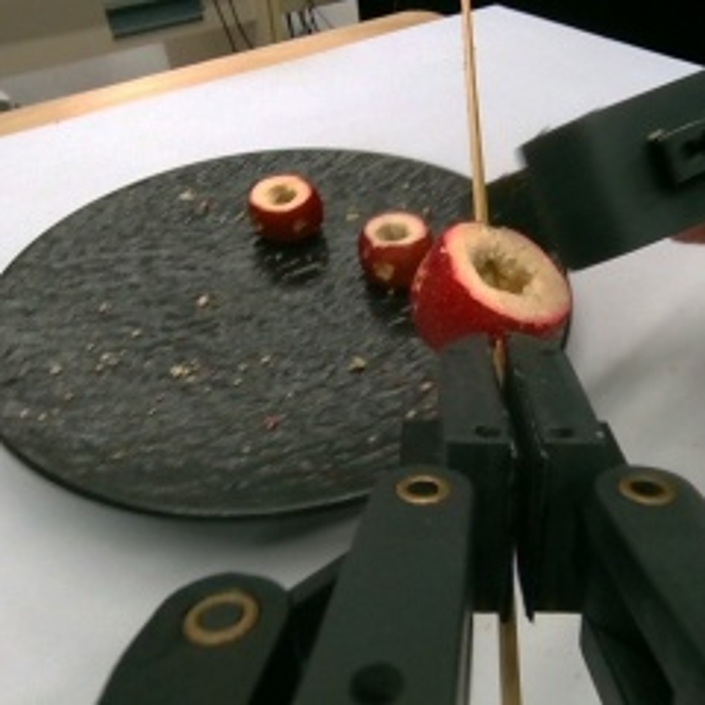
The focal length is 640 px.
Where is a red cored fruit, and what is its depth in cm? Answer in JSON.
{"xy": [395, 239], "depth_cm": 25.4}
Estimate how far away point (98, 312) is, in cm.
23.1
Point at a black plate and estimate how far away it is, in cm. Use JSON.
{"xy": [201, 371], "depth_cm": 21.5}
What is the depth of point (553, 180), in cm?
12.2
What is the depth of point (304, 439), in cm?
19.2
